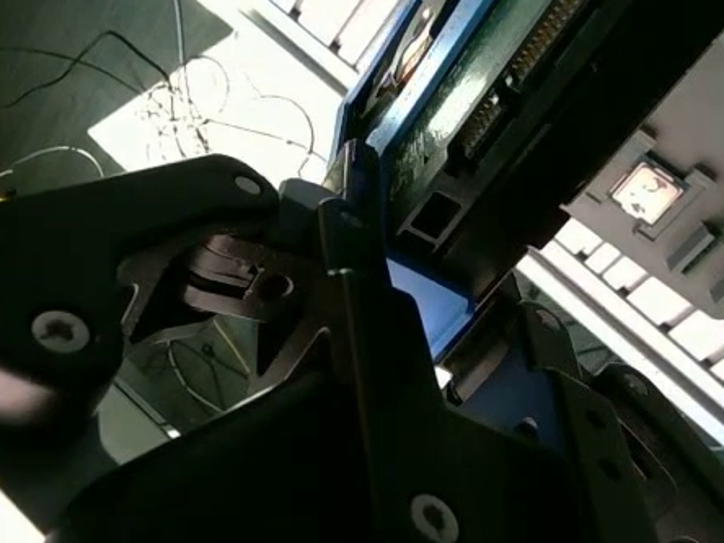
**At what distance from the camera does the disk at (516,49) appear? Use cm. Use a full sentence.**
From the viewpoint of this photo, the disk at (516,49) is 11.2 centimetres away.

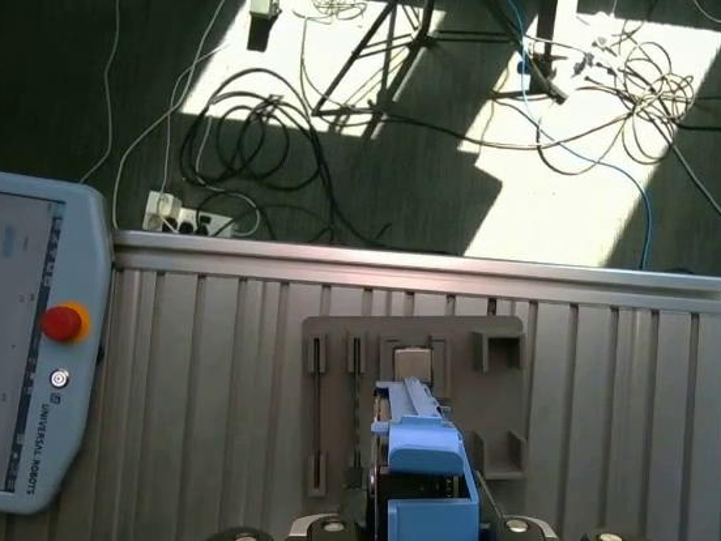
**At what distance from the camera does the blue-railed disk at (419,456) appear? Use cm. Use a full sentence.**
From the viewpoint of this photo, the blue-railed disk at (419,456) is 12.0 centimetres away.

